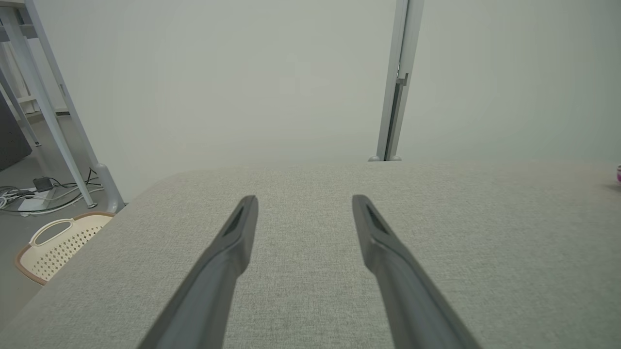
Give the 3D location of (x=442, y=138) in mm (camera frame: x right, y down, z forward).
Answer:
(445, -160, 798)

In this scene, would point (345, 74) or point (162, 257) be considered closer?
point (162, 257)

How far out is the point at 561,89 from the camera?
718 mm

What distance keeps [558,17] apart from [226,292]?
1.043 meters

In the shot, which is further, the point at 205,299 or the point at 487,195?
the point at 487,195

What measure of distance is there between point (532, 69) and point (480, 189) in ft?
2.064

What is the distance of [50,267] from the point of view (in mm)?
649

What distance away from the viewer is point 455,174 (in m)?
0.421

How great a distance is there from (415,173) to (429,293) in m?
0.397

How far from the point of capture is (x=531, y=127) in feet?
2.559

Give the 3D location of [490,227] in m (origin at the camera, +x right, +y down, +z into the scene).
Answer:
(0.221, 0.052, 0.287)

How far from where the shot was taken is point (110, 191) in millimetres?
851

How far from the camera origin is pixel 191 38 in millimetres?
634

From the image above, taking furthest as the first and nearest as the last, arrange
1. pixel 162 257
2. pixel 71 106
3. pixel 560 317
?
1. pixel 71 106
2. pixel 162 257
3. pixel 560 317

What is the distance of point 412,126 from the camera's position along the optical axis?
2.547 ft

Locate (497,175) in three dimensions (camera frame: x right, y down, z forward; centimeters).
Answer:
(33.5, -1.8, 41.8)

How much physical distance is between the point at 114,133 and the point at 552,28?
1.366 metres

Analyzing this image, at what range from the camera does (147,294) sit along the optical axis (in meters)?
0.225

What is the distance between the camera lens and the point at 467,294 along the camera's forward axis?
21.3 cm

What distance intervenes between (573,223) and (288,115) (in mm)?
671

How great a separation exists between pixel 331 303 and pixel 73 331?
0.231 metres

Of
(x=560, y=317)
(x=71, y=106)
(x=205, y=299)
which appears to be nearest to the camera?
(x=205, y=299)

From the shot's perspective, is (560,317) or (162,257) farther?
(162,257)
